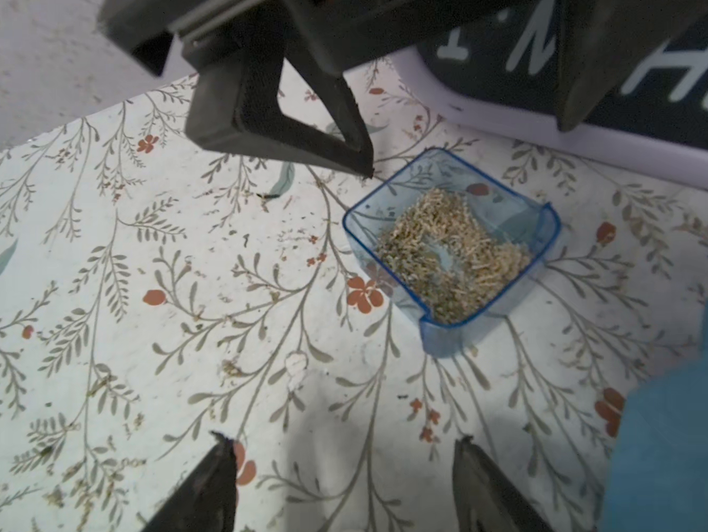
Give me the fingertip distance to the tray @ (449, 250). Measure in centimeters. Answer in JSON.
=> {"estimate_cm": 8.6}
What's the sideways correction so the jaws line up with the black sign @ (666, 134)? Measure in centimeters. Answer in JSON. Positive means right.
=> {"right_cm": 11.2}
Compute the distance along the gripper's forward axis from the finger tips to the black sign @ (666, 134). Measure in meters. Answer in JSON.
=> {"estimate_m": 0.069}
